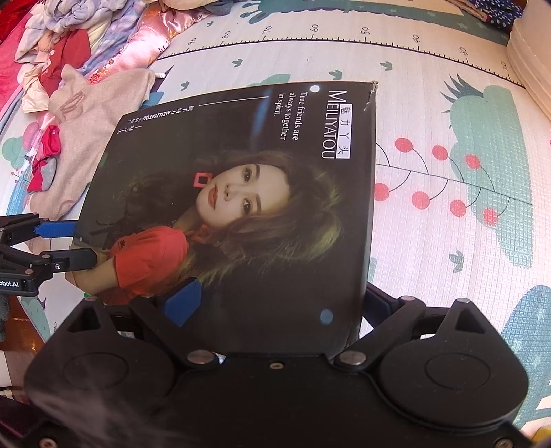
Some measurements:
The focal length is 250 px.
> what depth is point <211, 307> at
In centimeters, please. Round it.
It's 14 cm away.
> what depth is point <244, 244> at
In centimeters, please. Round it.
It's 14 cm away.
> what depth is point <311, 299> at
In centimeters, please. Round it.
It's 12 cm away.
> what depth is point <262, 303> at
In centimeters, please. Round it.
It's 13 cm away.
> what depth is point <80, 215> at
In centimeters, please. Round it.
It's 20 cm away.
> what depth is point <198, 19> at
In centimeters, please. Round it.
It's 52 cm away.
